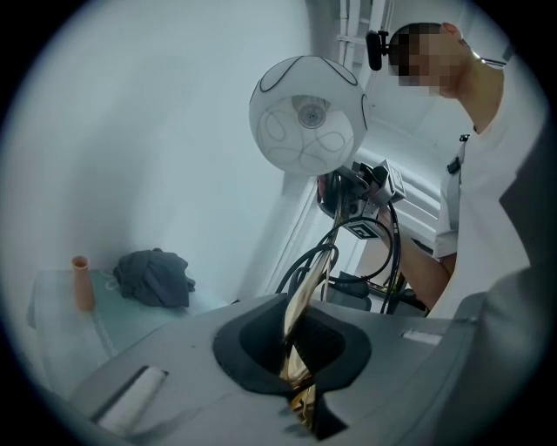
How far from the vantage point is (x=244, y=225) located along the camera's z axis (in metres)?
1.036

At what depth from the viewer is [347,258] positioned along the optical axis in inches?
52.77

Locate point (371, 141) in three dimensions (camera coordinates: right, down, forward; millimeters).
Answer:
(1215, -1103, 1398)

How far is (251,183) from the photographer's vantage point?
2.945ft

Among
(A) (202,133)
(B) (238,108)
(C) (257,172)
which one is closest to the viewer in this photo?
(A) (202,133)

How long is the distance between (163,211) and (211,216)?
0.903 feet

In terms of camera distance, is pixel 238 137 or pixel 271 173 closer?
pixel 238 137

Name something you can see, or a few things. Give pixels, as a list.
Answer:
- small orange cup (83, 283)
- dark cloth (155, 278)
- brass stem (293, 315)
- glass table (61, 323)
- globe shade (306, 114)

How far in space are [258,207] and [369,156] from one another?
1.104 meters

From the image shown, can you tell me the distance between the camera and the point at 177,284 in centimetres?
34.9

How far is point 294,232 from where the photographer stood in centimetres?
129.8

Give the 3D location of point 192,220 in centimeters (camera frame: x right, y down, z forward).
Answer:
(-42.1, -1.2, 56.0)

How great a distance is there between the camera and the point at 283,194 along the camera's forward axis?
5.091 ft

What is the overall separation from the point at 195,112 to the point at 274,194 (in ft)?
3.549

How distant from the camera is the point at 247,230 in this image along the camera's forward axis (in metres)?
1.132

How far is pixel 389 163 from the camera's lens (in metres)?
0.197

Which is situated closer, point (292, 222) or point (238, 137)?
point (238, 137)

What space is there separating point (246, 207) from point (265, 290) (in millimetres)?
850
